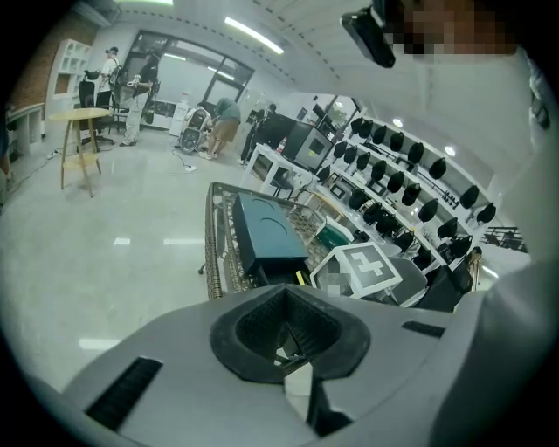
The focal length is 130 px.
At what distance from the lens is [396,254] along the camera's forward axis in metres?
0.92

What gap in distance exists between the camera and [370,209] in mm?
1291

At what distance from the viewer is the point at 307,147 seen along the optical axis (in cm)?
135.9

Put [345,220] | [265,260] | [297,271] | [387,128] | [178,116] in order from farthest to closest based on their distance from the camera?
[178,116], [345,220], [387,128], [297,271], [265,260]

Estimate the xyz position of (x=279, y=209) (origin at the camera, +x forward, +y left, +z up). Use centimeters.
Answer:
(44.0, 0.9, 3.9)

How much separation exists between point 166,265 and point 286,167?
138.3cm

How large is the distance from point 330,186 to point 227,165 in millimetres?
2047

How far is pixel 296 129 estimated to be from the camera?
136.4 centimetres

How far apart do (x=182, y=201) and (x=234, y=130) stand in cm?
193.8

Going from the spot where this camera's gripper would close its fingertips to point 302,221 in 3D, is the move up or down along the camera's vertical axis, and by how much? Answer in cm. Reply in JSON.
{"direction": "up", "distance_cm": 5.5}

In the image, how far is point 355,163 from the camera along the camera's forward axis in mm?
1516

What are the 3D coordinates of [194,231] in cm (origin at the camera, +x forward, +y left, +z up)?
(102.0, 76.8, -9.0)

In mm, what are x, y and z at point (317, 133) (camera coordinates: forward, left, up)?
(1264, -385, 975)

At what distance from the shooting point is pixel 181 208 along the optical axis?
1.11 m

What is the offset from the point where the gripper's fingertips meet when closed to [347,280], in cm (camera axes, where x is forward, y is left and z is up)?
(1.3, -6.0, -0.9)

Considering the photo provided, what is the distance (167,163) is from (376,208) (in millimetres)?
2846

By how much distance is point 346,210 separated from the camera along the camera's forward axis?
5.184 ft

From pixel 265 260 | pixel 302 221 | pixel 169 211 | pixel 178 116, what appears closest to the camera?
pixel 265 260

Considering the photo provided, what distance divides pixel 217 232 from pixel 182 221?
1.00 metres

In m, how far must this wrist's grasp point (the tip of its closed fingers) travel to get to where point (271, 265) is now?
0.18

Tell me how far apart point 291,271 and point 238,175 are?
2413 mm

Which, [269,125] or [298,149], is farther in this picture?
[269,125]

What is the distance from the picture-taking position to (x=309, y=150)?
1.40 metres

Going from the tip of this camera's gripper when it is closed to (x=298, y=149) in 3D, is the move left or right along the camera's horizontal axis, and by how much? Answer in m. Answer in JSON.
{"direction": "right", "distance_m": 0.166}

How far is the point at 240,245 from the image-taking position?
0.32m

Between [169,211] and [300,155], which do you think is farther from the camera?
[300,155]

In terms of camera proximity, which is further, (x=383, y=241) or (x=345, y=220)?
(x=345, y=220)
